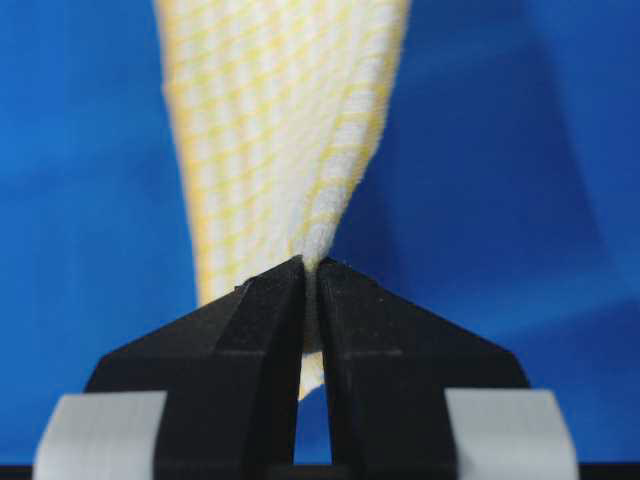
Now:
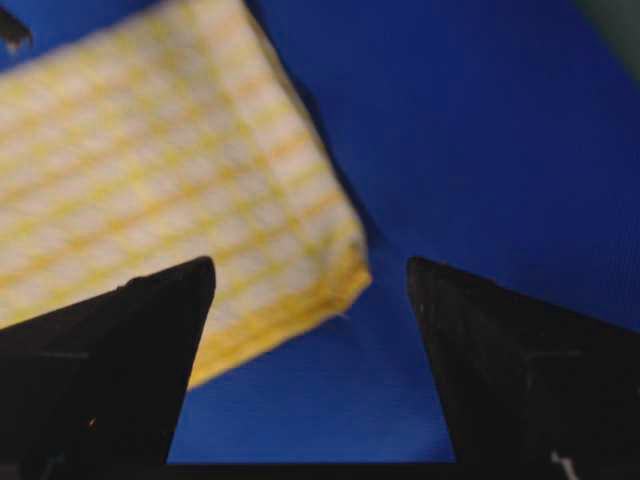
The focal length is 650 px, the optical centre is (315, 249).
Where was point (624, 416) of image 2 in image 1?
on the gripper
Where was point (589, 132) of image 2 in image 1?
out of view
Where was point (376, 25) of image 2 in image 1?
out of view
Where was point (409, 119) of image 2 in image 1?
out of view
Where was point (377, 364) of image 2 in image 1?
out of view
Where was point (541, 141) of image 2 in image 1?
out of view
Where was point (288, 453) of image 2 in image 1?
out of view
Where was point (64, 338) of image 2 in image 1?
on the gripper
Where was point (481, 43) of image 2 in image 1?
out of view
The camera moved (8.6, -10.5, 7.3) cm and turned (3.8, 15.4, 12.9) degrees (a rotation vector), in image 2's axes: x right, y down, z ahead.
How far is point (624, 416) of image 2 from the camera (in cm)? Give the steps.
In image 1: it moves with the camera, so can't triangulate
Depth ≈ 7.8 cm
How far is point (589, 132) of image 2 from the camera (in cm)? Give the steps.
In image 1: out of view, so can't triangulate
Depth ≈ 24.9 cm
